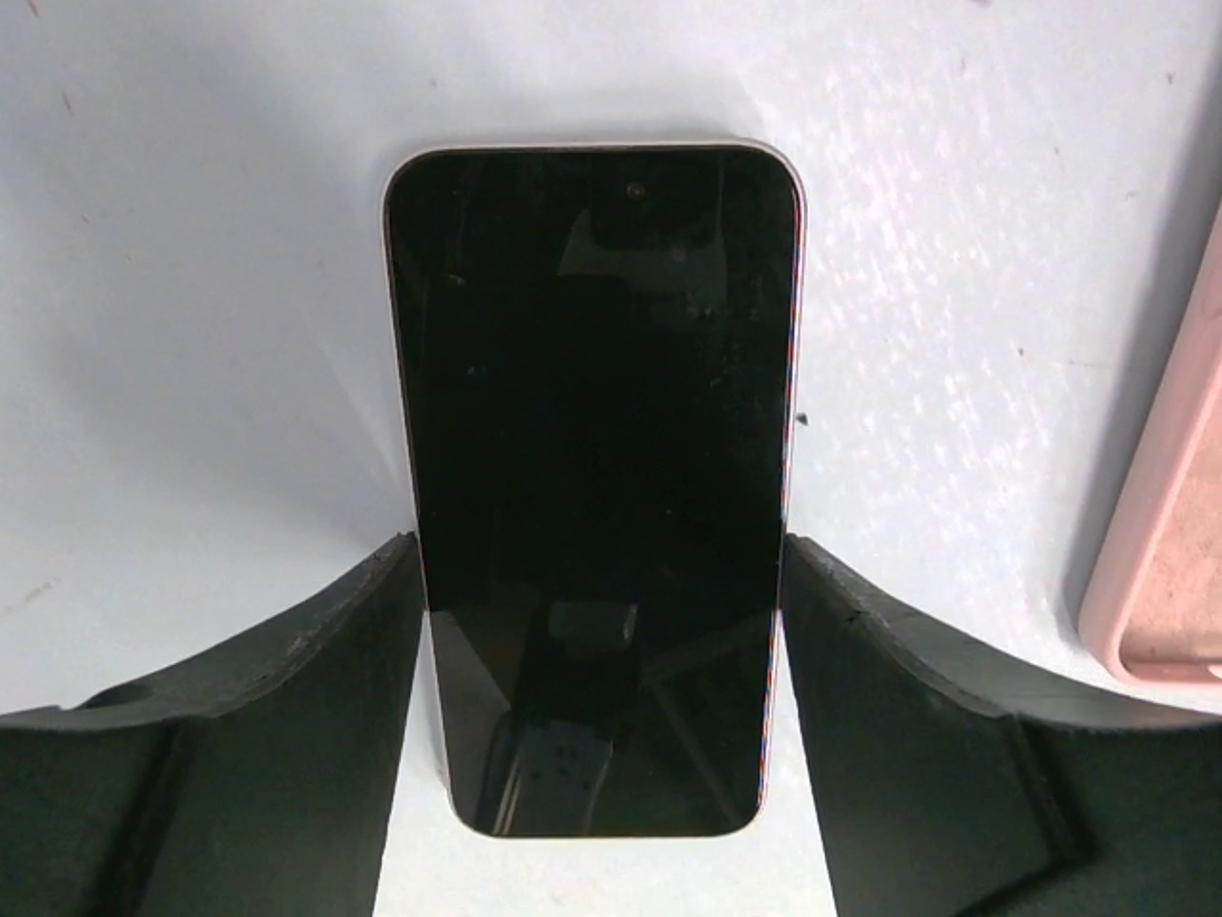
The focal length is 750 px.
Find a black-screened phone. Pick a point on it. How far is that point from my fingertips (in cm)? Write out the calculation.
Where the fingertips would meet: pixel (608, 553), depth ≈ 14.9 cm
Black-screened phone: pixel (592, 478), depth ≈ 13.9 cm
Forward = object depth - fingertip depth = 13.9 - 14.9 = -1.0 cm
Right of the fingertips ≈ -0.3 cm
Down from the fingertips ≈ -1.5 cm
Total distance = sqrt(forward^2 + right^2 + down^2) = sqrt((-1.0)^2 + (-0.3)^2 + (-1.5)^2) = 1.8 cm
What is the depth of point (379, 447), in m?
0.14
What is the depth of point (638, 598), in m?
0.15
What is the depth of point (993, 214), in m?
0.14
